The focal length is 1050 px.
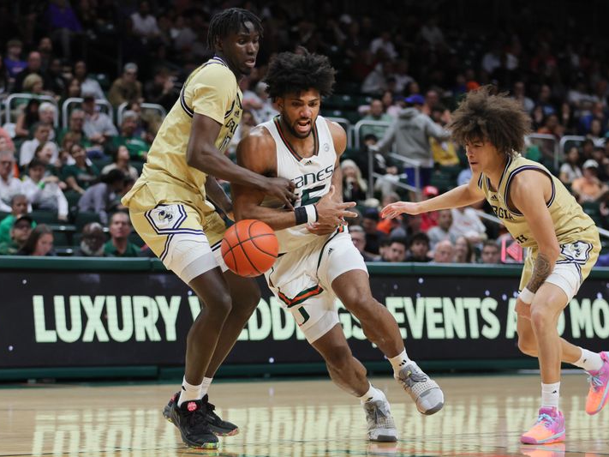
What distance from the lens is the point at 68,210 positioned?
1368cm

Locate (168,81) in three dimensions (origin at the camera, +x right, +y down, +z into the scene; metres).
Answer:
(-2.22, -2.41, 17.16)

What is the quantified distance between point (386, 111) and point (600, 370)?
12483 mm

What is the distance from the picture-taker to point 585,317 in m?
13.0

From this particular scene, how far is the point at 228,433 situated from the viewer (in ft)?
20.4

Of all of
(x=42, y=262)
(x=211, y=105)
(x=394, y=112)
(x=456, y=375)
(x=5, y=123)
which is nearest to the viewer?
(x=211, y=105)

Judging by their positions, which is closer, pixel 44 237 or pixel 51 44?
pixel 44 237

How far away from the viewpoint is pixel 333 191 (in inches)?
252

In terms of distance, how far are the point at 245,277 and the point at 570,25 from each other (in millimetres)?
24489

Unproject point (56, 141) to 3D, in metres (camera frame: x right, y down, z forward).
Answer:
(-3.59, -1.27, 15.25)

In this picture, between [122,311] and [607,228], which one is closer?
[122,311]

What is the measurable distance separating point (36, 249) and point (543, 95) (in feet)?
47.2

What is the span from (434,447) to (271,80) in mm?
2314

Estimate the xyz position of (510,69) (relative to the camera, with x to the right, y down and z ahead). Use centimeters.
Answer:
(459, -354, 2335)

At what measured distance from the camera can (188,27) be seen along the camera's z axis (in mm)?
19875

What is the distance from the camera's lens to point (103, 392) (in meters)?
9.74

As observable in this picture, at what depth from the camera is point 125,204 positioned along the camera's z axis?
630cm

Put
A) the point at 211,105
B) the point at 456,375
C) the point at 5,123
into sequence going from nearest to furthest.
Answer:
the point at 211,105 → the point at 456,375 → the point at 5,123

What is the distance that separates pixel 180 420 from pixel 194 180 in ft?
4.58

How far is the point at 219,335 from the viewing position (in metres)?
6.25

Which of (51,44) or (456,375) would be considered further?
(51,44)

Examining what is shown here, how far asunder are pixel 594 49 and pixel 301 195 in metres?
21.8

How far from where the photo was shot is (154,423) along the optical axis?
23.5ft
